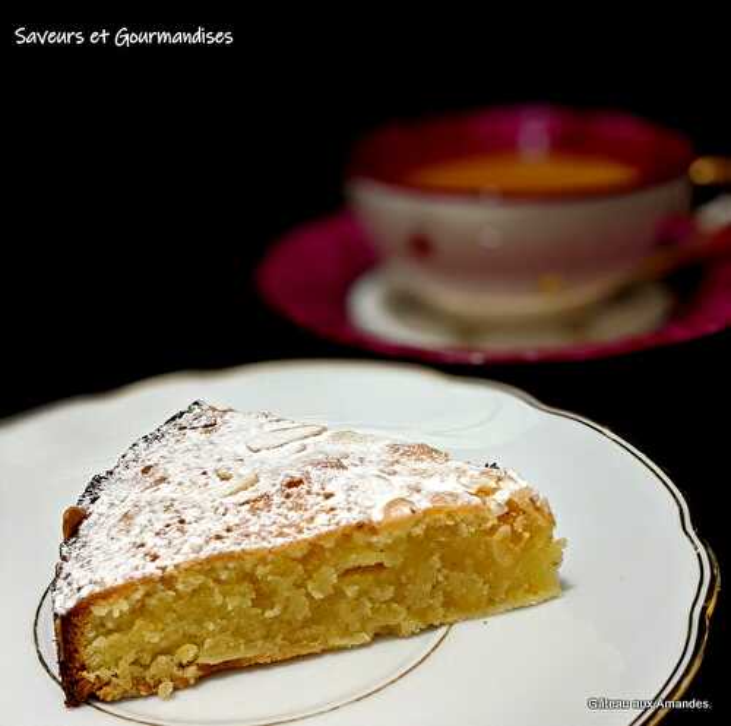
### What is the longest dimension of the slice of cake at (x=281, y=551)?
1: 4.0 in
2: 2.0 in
1

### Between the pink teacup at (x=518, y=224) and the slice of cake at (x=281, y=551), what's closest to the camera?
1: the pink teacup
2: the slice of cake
2

